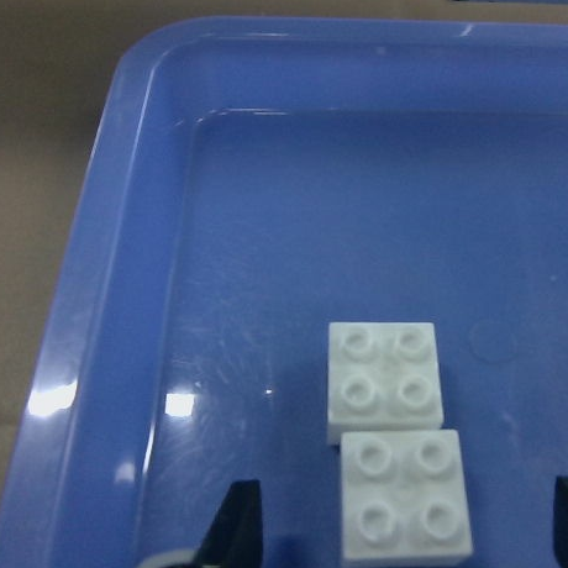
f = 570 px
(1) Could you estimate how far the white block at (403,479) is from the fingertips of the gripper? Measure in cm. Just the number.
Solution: 1.3
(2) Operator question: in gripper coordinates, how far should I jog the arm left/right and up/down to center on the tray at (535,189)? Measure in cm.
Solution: 5.7 to the right; 9.3 up
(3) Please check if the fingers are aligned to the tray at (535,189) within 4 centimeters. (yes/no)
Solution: no
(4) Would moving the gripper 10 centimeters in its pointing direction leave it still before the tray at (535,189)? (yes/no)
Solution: no
